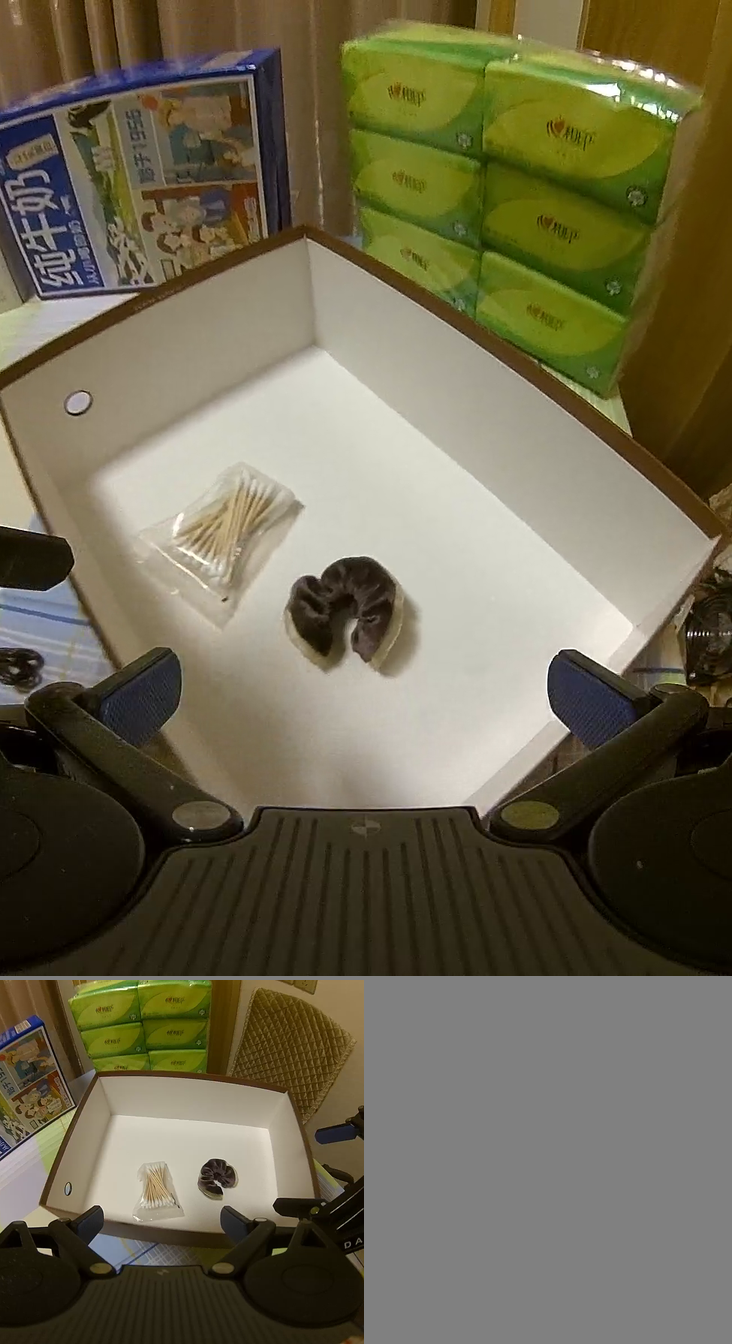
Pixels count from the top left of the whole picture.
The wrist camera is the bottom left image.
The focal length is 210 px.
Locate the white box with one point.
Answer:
(292, 1126)

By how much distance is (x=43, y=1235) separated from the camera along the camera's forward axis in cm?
7.9

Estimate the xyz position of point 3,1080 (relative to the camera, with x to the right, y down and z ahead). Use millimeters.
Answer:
(-319, -152, 252)

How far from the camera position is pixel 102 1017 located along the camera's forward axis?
0.31m

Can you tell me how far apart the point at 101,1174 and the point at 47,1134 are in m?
0.18

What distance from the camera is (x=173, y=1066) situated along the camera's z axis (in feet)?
1.44

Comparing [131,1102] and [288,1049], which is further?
[288,1049]

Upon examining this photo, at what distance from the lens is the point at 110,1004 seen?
0.954 feet

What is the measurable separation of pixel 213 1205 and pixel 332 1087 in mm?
661

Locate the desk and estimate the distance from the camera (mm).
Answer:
[12, 1181], 327 mm

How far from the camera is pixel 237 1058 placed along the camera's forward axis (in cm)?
89.2

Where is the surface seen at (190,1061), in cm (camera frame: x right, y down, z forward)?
(2.3, -22.3, 42.6)

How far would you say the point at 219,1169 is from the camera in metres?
0.33

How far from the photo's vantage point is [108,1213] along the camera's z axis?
12.19 inches

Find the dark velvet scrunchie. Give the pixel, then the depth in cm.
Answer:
(215, 1178), 33.3 cm

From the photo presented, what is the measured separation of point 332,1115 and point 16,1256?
2.933 ft

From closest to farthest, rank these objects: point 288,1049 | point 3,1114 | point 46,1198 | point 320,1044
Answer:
point 46,1198
point 3,1114
point 320,1044
point 288,1049

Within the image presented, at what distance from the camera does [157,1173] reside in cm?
33.6

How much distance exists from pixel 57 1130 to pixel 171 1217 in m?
0.31

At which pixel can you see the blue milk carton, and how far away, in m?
(1, 1097), 0.270 m

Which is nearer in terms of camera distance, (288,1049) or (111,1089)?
(111,1089)
